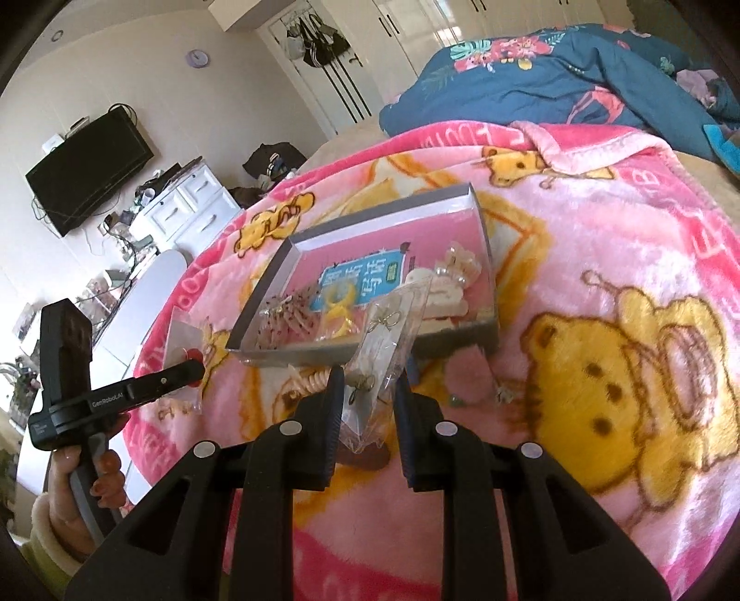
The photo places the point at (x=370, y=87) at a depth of 2406 millimeters.
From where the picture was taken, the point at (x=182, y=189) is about 1221 millimeters away.
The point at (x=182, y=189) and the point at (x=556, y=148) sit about 1633 millimeters from each other.
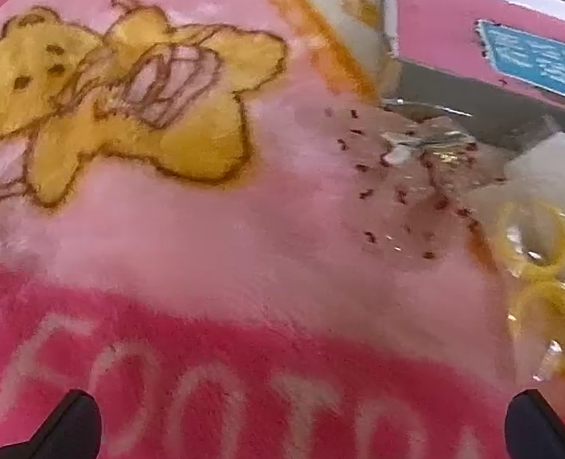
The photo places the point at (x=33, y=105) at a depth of 243 millimeters.
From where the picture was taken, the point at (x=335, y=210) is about 209 millimeters away.
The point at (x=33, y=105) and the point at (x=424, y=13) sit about 283 millimeters from each other.
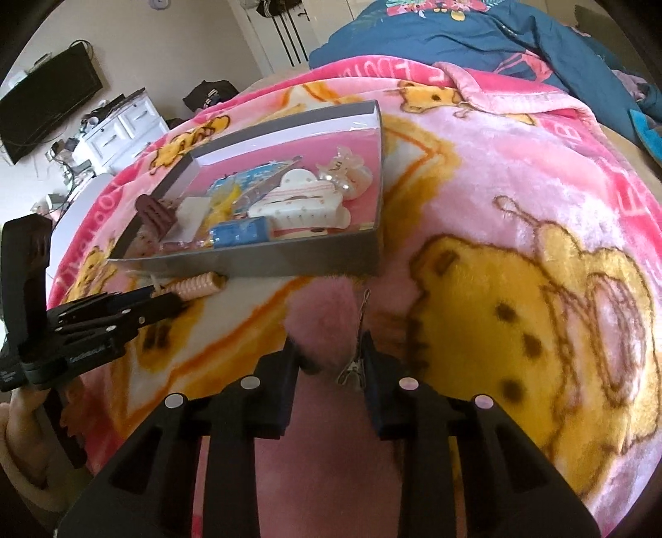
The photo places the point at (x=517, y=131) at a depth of 186 millimeters.
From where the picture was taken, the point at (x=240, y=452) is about 46 millimeters away.
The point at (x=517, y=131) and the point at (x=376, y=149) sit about 166 millimeters from each other.
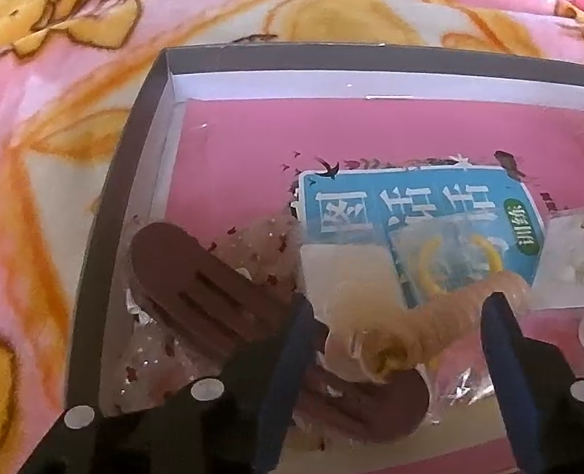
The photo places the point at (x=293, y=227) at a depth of 197 millimeters.
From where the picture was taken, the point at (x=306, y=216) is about 210 millimeters away.
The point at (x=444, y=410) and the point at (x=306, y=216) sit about 107 millimeters from each other.
